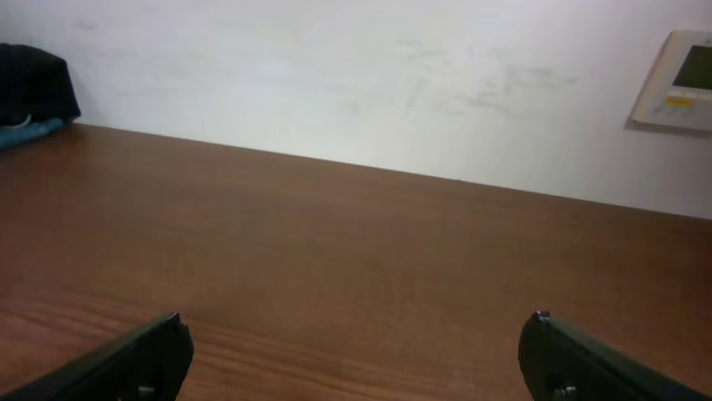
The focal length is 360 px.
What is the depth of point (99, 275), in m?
0.337
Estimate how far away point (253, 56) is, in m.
0.584
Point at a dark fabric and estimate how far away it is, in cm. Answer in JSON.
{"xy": [36, 82], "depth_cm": 59.8}
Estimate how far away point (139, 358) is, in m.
0.075
